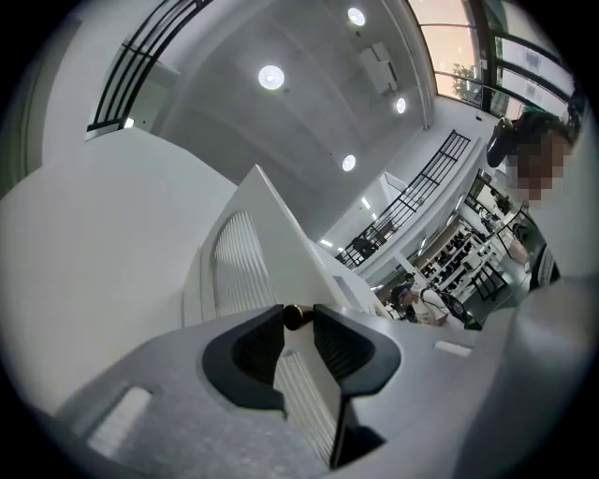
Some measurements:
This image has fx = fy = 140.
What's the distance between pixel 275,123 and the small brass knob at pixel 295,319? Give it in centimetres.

Close to 452 centimeters.

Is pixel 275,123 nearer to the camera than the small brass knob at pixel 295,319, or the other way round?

The small brass knob at pixel 295,319 sits closer.

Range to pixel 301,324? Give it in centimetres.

The camera is 10 centimeters from pixel 301,324.

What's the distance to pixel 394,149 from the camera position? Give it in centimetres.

446 centimeters from the camera.

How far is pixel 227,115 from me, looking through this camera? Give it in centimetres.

That's 270 centimeters.

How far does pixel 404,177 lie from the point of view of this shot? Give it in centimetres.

About 435 centimeters from the camera.

